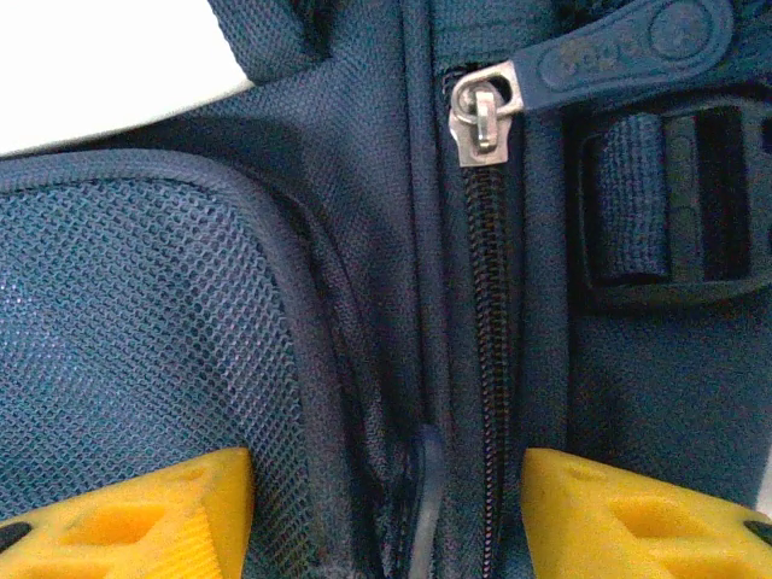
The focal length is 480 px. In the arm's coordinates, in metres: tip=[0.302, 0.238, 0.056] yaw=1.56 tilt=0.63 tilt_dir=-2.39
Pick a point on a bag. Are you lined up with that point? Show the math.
Bag: pixel (272, 270)
Spot straight below the gripper: (389, 473)
Gap right in the image ≈ -0.015 m
Gap up in the image ≈ 0.040 m
Image right, in the arm's axes = (cos(yaw), sin(yaw)) = (cos(1.56), sin(1.56)) = (0.011, 1.000)
Image up, in the arm's axes = (-sin(yaw), cos(yaw)) = (-1.000, 0.011)
Move = gap right × image right + gap up × image up = -0.015 × (0.011, 1.000) + 0.040 × (-1.000, 0.011) = (-0.040, -0.015) m
New position = tip + move = (0.302, 0.238) + (-0.040, -0.015) = (0.262, 0.223) m
Distance to move = √((-0.040)² + (-0.015)²) = 0.043 m
Lined up (within 0.02 m)? 0.043 ≥ 0.02, so no
